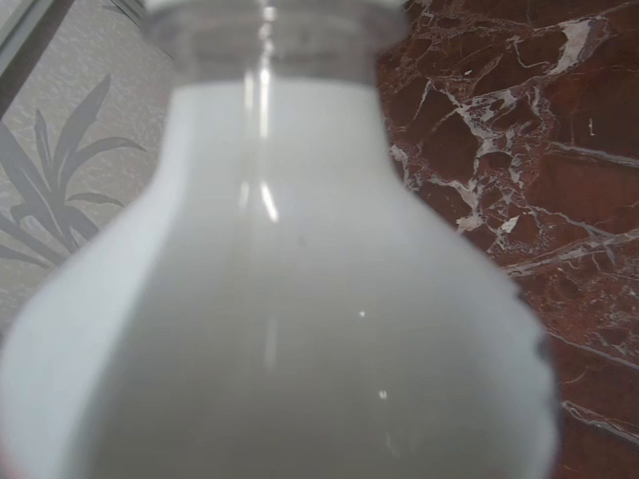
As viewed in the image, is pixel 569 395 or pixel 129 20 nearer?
pixel 569 395

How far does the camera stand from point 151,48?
2.289ft

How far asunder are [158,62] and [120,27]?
90 millimetres

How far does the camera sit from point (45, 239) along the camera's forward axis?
1.626ft

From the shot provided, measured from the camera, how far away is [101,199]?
1.884 feet

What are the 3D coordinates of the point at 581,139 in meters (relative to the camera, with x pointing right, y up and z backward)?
(0.225, 0.082, -0.321)

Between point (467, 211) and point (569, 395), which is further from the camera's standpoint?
point (467, 211)

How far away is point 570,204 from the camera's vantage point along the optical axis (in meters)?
0.304

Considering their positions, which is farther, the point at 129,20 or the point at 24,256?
the point at 129,20

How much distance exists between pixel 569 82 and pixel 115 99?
0.706m

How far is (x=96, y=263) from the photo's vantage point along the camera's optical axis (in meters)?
0.051

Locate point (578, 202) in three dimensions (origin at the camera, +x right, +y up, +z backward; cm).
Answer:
(20.9, 2.9, -30.2)

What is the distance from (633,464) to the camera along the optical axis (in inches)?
8.91

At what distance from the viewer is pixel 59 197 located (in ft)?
1.700

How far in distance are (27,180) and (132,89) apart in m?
0.275

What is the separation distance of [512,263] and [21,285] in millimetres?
644

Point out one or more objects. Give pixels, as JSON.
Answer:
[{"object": "white bottle", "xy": [268, 306]}]

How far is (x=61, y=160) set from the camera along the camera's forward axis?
1.734 feet
